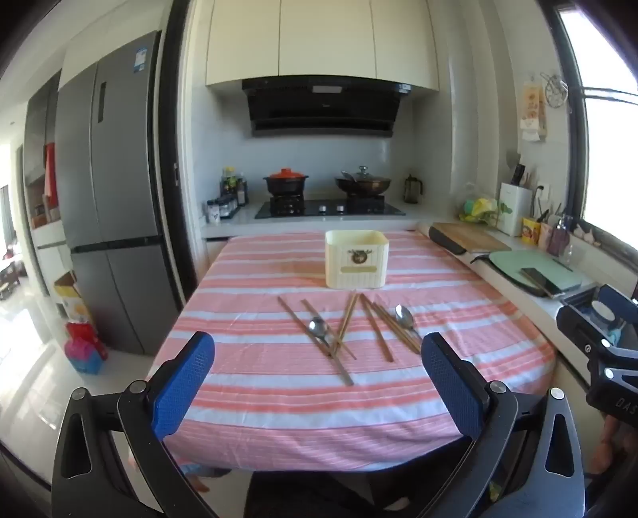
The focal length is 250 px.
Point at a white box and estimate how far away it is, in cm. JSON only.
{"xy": [355, 254], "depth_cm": 60.7}
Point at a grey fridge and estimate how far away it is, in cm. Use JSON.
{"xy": [116, 285], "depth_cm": 105.2}
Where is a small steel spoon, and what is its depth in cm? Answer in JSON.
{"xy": [318, 326], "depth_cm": 48.7}
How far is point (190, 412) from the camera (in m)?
0.292
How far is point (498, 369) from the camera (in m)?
0.341
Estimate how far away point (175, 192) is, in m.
0.885
